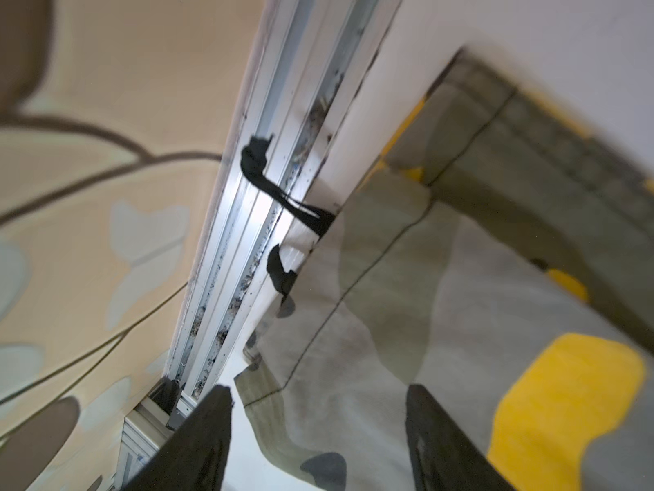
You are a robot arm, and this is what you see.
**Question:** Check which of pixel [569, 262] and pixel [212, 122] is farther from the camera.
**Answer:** My answer is pixel [212, 122].

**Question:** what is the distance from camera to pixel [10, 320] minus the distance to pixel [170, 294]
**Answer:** Just about -4.7 in.

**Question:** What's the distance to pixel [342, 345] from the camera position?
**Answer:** Around 4.8 in.

